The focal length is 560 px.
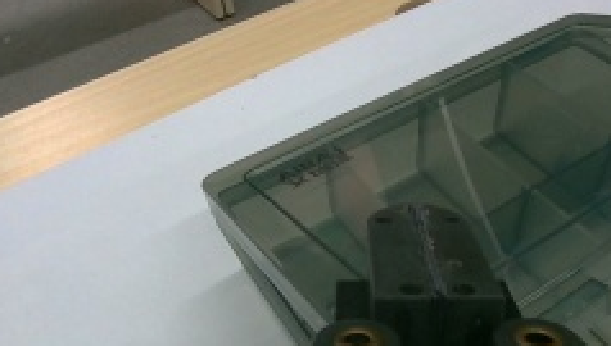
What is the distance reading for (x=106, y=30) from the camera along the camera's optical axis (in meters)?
1.811

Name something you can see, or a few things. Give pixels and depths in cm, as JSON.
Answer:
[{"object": "lid", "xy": [594, 98], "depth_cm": 23.8}]

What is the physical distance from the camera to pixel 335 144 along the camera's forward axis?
232 mm

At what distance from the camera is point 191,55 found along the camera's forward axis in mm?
403

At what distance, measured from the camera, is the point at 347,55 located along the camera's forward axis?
1.133 ft

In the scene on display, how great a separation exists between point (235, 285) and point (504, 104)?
14.6 centimetres

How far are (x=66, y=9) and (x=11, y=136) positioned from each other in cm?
175.9

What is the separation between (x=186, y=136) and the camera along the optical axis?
306mm

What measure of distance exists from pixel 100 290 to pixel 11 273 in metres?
0.044

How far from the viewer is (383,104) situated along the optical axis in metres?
0.243

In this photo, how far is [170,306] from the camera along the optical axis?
0.755ft

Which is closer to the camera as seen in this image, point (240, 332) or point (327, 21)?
point (240, 332)

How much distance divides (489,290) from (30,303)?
22.0 cm

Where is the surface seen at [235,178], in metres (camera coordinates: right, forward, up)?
(-0.027, 0.221, -0.002)

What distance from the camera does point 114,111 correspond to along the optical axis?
36.6 cm

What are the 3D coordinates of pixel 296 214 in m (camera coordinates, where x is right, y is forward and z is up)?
(-0.003, 0.219, -0.016)

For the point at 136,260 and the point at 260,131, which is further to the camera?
the point at 260,131

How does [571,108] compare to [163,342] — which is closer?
[163,342]
